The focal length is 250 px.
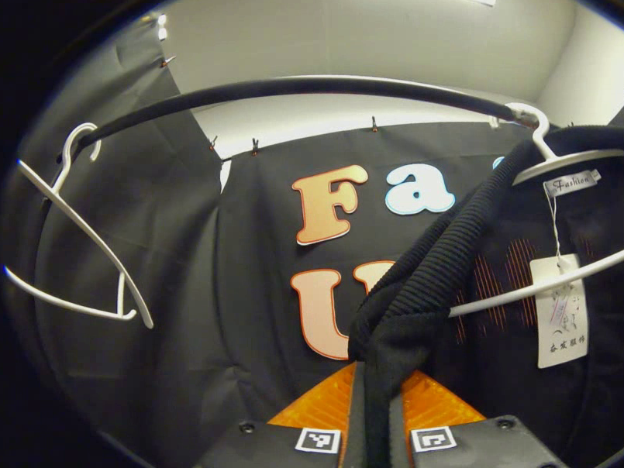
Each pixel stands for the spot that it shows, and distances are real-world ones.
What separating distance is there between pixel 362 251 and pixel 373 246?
0.124ft

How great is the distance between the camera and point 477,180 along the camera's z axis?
713 millimetres

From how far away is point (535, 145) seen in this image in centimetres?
14.2

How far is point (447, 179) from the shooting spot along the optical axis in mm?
758

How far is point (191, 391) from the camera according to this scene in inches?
21.25

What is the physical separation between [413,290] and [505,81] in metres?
2.393

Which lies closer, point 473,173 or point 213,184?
point 473,173

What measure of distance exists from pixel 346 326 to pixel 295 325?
0.180m

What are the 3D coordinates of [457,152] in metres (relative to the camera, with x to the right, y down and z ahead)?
(0.529, -0.368, 0.776)

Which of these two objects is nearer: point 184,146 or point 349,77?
point 349,77

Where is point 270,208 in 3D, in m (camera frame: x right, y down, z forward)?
(-0.164, -0.114, 0.960)

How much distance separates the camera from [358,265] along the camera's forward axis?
74.3cm

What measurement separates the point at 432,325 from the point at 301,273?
0.709 metres

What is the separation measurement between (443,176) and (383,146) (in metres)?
0.283

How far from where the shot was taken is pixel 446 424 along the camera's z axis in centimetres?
5.6

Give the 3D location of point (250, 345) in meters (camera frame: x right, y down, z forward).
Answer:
(-0.230, 0.415, 0.751)

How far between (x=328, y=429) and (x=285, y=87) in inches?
9.60

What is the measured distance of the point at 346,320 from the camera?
0.685 m

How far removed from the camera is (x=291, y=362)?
73.0cm

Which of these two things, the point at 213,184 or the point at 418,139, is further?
the point at 213,184

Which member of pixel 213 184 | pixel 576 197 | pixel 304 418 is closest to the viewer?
pixel 304 418

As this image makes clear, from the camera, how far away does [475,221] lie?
0.398 ft

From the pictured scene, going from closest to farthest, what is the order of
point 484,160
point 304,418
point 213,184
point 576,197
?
point 304,418, point 576,197, point 484,160, point 213,184
